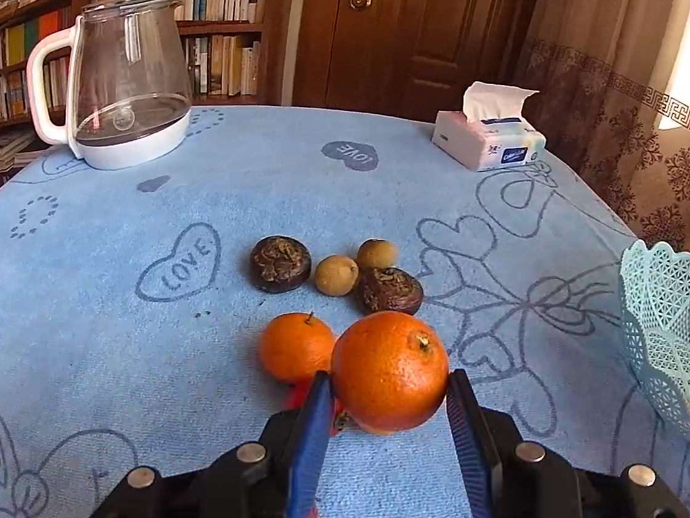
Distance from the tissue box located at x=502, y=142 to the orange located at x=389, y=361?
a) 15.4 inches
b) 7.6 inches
a) 15.4 inches
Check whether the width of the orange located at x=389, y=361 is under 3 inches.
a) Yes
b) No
a) Yes
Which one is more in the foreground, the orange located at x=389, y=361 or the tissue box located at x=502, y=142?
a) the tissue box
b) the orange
b) the orange
